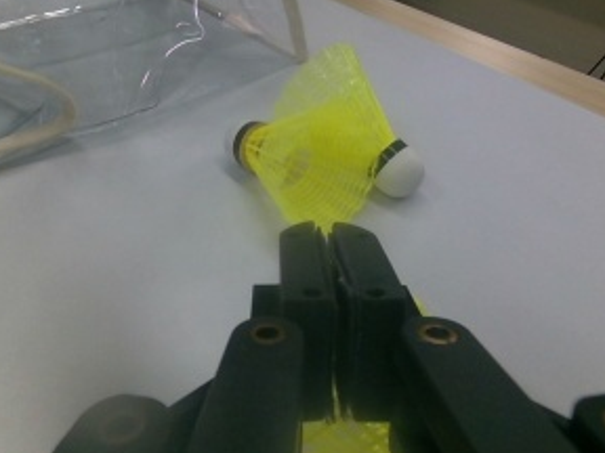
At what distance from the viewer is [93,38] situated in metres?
0.367

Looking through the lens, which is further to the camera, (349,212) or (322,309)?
(349,212)

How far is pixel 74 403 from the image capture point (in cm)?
15.8

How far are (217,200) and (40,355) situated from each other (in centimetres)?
10.9

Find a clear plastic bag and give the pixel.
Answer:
(101,53)

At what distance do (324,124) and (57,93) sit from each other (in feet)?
0.473

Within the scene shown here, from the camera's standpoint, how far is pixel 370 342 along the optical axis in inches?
3.19

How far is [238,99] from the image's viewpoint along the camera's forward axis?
31.1 cm

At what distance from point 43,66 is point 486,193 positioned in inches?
12.66

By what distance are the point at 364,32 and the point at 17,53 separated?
11.08 inches

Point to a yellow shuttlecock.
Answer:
[341,447]

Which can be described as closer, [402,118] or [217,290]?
[217,290]

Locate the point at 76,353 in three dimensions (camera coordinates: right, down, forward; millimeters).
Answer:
(-88, 49, 172)

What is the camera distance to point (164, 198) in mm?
238

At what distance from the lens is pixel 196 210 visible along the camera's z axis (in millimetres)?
232

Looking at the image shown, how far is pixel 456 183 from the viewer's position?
0.849 feet

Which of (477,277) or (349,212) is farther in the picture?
(349,212)

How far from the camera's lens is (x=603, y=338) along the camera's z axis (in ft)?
0.631

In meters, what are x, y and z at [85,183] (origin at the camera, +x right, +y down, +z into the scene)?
(-0.118, -0.023, 0.242)
